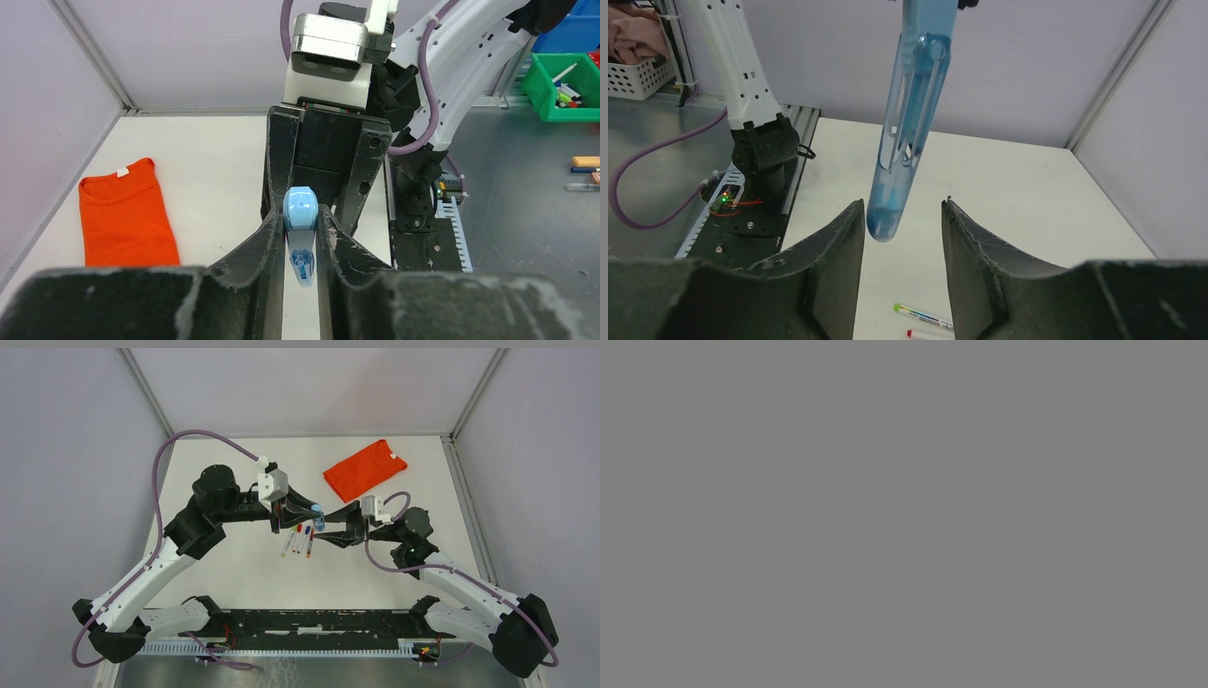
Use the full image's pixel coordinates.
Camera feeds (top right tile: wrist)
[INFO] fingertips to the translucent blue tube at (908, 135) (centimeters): 6
